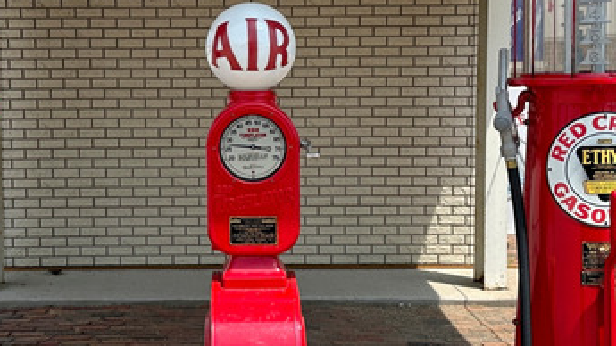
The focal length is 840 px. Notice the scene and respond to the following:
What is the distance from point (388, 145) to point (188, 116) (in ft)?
5.58

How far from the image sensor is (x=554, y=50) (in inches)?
122

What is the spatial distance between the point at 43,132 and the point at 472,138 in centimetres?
360

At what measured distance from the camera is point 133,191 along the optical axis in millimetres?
7038

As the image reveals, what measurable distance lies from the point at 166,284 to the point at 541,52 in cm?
431

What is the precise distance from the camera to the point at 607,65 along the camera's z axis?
3050mm

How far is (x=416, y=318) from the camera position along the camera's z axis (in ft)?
20.2

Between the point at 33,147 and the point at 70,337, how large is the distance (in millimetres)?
1987

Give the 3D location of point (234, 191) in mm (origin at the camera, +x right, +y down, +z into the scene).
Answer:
(-280, 69, 3195)

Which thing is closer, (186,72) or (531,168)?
(531,168)

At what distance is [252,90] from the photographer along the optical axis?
3163 mm

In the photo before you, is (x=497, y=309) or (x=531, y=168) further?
(x=497, y=309)

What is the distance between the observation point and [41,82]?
6.85m

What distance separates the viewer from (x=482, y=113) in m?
6.65

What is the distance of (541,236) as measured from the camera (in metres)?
3.09

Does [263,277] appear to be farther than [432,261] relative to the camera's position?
No

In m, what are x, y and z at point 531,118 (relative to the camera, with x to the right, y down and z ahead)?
(0.80, -0.20, 3.10)

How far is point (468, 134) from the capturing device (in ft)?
23.6

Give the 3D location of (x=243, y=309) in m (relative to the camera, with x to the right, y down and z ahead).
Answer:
(-0.24, 0.50, 3.12)

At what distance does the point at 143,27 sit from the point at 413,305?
10.2 ft

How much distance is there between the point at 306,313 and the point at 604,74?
3.65 m
